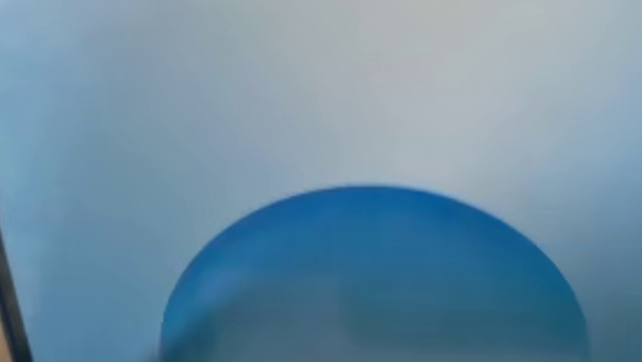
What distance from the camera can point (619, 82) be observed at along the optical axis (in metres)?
0.06

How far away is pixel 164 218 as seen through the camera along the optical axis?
0.07 meters

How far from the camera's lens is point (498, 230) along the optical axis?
0.07 meters

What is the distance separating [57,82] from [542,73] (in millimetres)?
41

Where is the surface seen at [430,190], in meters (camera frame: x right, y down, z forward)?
(0.010, 0.001, 0.066)

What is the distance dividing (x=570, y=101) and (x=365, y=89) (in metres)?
0.02

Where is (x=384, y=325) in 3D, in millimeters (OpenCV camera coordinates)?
(6, 14, 73)

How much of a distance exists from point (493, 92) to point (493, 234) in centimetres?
1.3

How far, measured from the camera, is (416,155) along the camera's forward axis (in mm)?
65

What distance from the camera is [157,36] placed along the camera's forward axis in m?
0.06

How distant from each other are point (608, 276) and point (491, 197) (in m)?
0.01

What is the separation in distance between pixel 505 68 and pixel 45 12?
3.8cm

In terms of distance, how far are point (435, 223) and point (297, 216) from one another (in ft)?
0.04

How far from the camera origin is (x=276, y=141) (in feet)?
0.22

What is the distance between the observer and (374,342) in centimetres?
7.4

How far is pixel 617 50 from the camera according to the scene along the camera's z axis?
6.0 cm

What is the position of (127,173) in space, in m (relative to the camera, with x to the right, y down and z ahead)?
(-0.017, -0.001, 0.069)

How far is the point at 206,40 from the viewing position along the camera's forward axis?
0.06 metres
